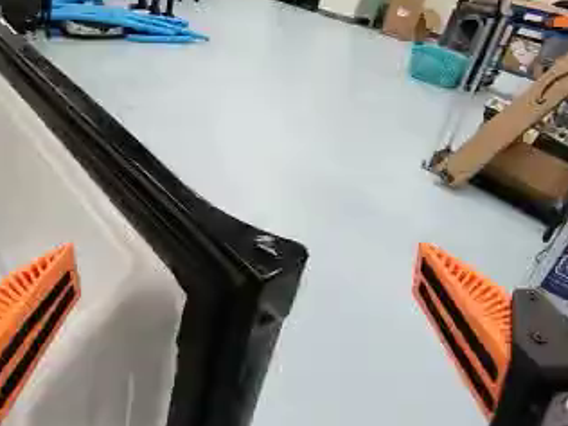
How far away does point (x=284, y=187) sit from the point where this was shot?

1.87 meters

How far away does point (x=263, y=83) sit from the point where this was shot?

3.03 meters

How far away does point (x=124, y=38) sit from the point where this was shot?

3.24 meters

How far away does point (x=110, y=58) sit from the point where this was shot?

2.75 meters

How far away does point (x=268, y=20) sit from the point where this was shot?

5.25 meters

How far away does point (x=412, y=121) sit from the point where this was shot?

3.06 meters

Depth estimate for point (x=159, y=44), please.

3.32 meters

